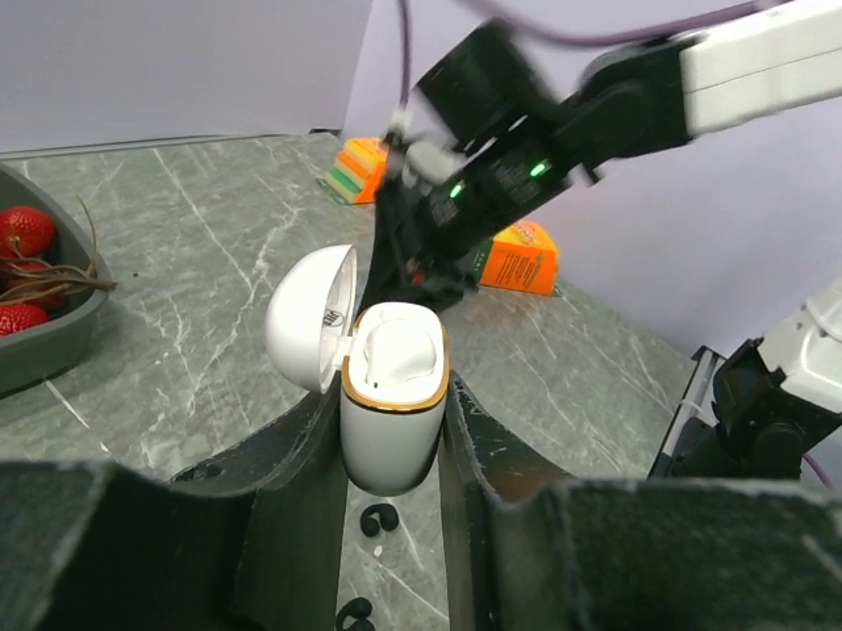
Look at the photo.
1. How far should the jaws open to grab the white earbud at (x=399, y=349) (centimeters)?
1.5
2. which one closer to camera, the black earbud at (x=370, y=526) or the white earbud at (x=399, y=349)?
white earbud
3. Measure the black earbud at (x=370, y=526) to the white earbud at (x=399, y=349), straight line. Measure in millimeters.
281
